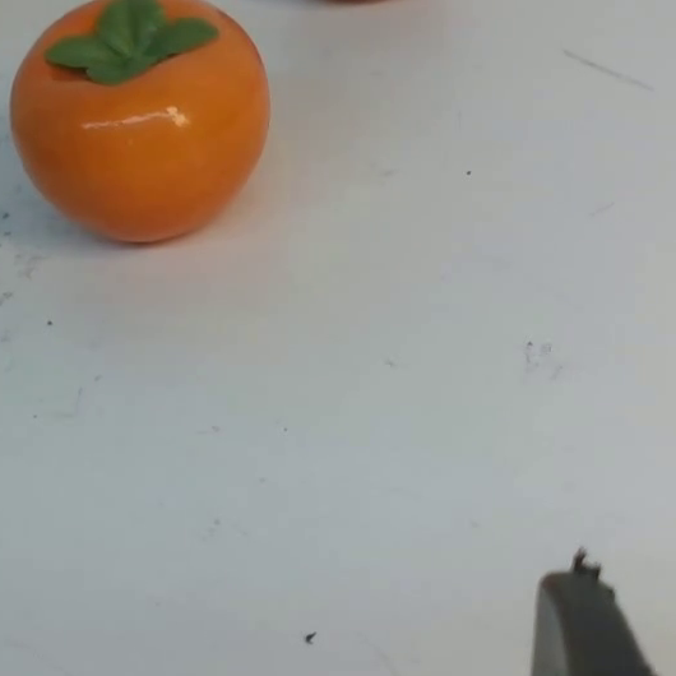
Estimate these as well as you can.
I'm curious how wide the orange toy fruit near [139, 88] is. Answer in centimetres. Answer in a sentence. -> From the image, the width of the orange toy fruit near [139, 88] is estimated at 8.3 cm.
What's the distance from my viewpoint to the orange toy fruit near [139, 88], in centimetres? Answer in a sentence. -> Looking through the camera, the orange toy fruit near [139, 88] is about 34.3 cm away.
